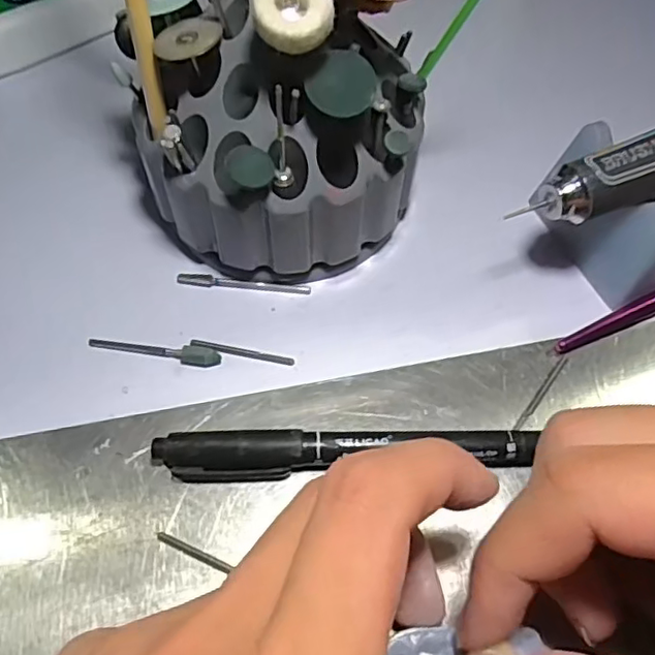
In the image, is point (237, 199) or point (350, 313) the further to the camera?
point (350, 313)

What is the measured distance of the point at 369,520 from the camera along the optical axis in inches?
4.75

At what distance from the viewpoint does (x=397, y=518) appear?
4.83 inches

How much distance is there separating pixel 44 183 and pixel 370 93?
0.597ft

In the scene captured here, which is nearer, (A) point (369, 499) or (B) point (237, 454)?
(A) point (369, 499)

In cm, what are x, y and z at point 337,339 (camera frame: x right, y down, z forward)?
(0.4, 0.4, 22.6)

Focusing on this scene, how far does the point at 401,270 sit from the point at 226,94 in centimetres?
9.2

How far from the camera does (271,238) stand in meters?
0.214

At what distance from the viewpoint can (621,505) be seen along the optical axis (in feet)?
0.404

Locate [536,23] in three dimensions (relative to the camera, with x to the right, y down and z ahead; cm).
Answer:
(11.9, -17.4, 35.8)

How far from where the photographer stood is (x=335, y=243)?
224mm

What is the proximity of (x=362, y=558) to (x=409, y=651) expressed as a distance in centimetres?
5.5

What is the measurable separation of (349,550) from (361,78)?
133mm

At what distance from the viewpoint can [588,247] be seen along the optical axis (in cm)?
23.8

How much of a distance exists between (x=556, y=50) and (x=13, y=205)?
296mm

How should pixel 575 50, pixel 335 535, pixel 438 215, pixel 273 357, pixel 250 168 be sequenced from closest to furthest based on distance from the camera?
pixel 335 535, pixel 250 168, pixel 273 357, pixel 438 215, pixel 575 50

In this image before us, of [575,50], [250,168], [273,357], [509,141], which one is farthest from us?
[575,50]

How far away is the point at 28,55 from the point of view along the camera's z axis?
285 mm

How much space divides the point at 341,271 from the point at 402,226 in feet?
0.116

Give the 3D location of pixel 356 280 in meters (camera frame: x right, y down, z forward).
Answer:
(0.011, -0.018, 0.241)

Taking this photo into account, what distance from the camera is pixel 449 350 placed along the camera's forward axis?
8.86 inches

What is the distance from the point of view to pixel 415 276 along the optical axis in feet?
0.793

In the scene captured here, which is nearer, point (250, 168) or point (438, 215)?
point (250, 168)
